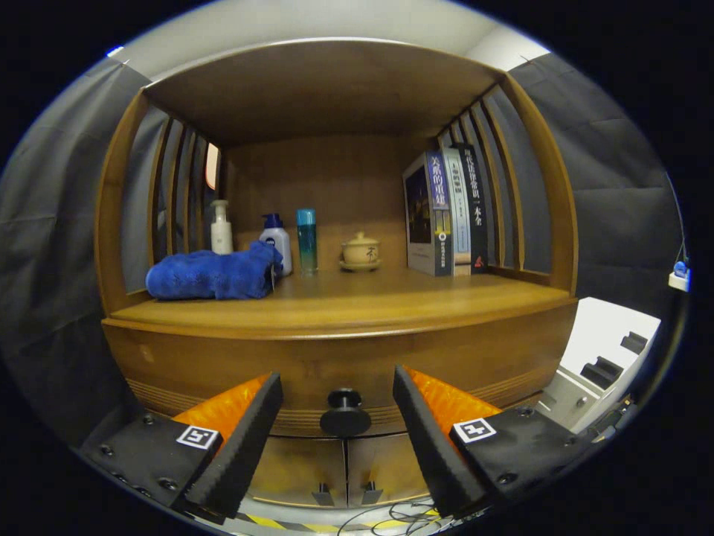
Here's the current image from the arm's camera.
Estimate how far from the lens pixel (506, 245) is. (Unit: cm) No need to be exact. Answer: about 35 cm
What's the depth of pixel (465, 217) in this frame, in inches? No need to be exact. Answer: about 15 in
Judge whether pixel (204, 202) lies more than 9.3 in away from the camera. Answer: yes
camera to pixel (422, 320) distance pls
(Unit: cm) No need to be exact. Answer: about 19 cm
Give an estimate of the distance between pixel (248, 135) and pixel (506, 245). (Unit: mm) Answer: about 588 mm
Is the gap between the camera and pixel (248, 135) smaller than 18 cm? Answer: no
